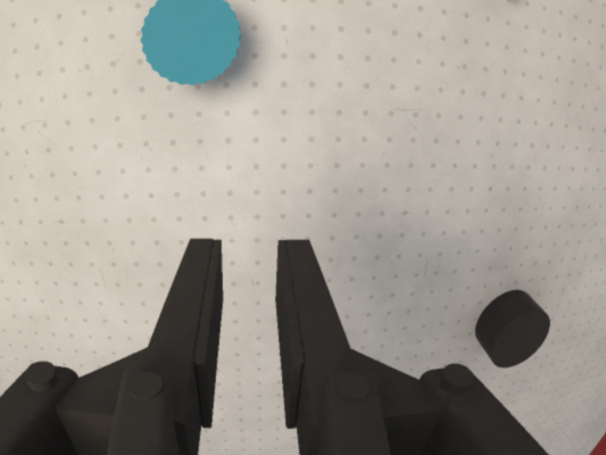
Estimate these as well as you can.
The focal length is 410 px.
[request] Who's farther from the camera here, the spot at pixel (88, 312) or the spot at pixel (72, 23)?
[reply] the spot at pixel (88, 312)
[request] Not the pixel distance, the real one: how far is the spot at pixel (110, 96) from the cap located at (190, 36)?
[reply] 2.1 inches
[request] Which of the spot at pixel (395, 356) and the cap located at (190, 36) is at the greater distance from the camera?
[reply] the spot at pixel (395, 356)
